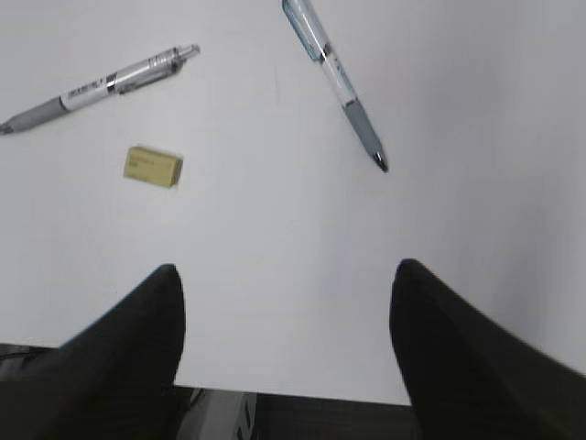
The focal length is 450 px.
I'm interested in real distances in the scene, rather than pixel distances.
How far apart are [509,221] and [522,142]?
0.056 metres

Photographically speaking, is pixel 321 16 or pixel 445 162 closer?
pixel 321 16

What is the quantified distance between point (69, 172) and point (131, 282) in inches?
3.54

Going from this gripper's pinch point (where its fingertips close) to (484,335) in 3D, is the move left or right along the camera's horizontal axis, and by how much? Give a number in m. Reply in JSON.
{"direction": "right", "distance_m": 0.036}

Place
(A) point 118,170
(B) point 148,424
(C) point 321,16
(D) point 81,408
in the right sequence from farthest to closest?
(A) point 118,170
(C) point 321,16
(B) point 148,424
(D) point 81,408

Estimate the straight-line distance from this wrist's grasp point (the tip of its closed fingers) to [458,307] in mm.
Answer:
45

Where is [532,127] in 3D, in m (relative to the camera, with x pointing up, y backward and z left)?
(0.051, -0.308, -0.162)

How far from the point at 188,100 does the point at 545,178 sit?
0.252m

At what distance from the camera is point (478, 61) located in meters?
0.296

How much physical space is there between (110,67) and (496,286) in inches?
12.30

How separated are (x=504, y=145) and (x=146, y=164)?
24.4 centimetres

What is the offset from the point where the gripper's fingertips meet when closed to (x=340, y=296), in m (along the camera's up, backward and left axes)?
(-0.045, -0.217, -0.036)

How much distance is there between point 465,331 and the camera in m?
0.084

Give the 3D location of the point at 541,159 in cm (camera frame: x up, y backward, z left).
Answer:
(3.0, -31.3, -17.1)

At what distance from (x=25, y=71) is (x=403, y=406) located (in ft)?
1.257

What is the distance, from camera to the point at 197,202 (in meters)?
0.319

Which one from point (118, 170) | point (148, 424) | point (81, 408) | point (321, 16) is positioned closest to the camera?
point (81, 408)

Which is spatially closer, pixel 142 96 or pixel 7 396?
pixel 7 396

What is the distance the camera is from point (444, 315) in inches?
3.53

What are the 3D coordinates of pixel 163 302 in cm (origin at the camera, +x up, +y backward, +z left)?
(-2.2, -10.1, 2.9)

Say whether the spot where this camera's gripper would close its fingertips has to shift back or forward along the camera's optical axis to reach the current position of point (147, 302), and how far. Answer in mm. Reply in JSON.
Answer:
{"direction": "back", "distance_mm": 26}

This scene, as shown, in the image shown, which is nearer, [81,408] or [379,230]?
[81,408]

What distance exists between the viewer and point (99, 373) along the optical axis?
0.072 meters

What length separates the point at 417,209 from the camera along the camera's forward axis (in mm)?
322

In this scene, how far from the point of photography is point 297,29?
0.286 m

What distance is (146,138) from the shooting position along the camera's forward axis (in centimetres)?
30.8

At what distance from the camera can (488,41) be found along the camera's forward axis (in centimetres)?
29.3
